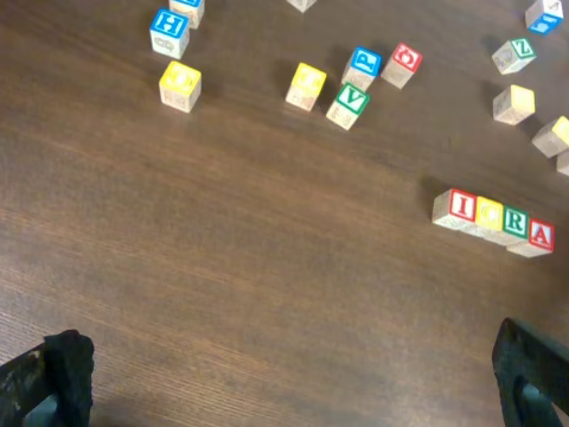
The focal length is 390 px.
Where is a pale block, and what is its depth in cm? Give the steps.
Position in the image: (513, 106)
Endpoints: (514, 85), (514, 125)
Apparent size = 125 − 85 = 40 px
Real size ≈ 4.6 cm
Depth = focal length × real size / apparent size = 390 × 4.6 / 40 = 44.8 cm
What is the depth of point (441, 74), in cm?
47.0
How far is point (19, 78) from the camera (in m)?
0.358
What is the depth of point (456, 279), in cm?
39.1
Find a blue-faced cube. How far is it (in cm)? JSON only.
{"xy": [548, 17], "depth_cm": 51.0}
